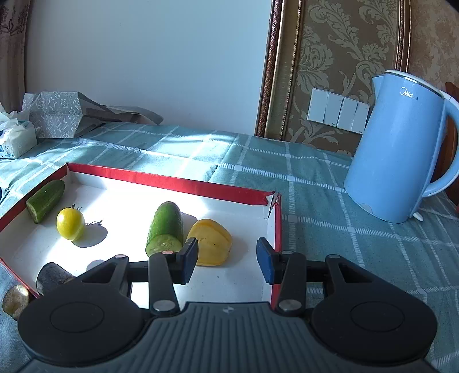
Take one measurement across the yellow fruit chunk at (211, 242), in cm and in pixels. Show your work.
Physical size: about 4.5 cm
Edge pixels: (203, 219), (219, 264)
Apparent size = sqrt((219 - 203)^2 + (264 - 219)^2) = 48 px
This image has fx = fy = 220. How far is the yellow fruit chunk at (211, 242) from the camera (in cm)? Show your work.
Distance = focal length * physical size / apparent size = 220 * 4.5 / 48 = 20.6 cm
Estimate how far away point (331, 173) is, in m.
0.39
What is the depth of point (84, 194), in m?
0.25
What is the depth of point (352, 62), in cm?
41.6
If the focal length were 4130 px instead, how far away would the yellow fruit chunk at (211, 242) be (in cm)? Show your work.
Distance = focal length * physical size / apparent size = 4130 * 4.5 / 48 = 387.2 cm
